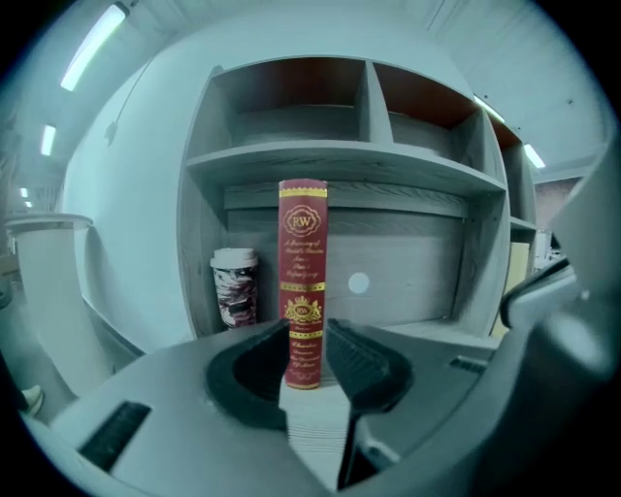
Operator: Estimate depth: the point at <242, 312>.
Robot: 23.6 centimetres
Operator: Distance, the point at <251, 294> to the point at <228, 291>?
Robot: 4.2 centimetres
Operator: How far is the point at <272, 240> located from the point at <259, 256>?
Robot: 4.6 centimetres
